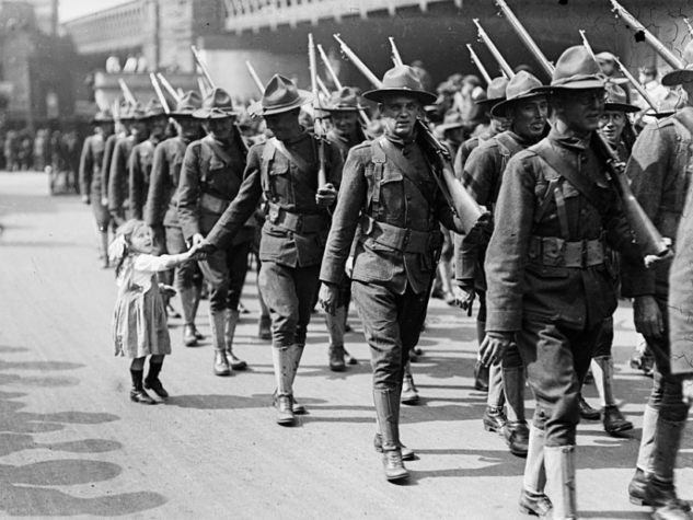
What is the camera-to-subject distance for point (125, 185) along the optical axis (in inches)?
499

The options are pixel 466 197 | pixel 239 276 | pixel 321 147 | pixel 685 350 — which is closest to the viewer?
pixel 685 350

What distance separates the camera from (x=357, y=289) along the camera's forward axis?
19.3 feet

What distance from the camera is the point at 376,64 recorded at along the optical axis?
32.6ft

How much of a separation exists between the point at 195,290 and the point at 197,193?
1.59 m

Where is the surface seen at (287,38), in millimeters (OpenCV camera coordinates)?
(-665, -2487, 11051)

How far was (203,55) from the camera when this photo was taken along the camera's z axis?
11702mm

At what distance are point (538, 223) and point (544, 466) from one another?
3.91 ft

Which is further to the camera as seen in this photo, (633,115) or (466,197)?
(633,115)

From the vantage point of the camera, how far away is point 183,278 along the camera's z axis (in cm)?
943

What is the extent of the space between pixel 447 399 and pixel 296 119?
2.39 m

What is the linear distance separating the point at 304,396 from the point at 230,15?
277 inches

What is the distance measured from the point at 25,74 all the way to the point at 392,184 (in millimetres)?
12290

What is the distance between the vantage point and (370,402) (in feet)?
24.1

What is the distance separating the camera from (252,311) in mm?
11348

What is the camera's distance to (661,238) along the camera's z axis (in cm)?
465

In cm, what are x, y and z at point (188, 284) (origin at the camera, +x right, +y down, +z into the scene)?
(-153, 23, 949)

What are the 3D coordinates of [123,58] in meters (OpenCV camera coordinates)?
(-3.87, -3.49, 16.97)

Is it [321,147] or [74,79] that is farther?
[74,79]

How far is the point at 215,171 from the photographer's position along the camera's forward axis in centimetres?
853

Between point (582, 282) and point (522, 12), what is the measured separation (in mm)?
3582

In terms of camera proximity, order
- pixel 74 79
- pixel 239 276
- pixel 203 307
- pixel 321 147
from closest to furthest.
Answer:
pixel 321 147 < pixel 239 276 < pixel 203 307 < pixel 74 79
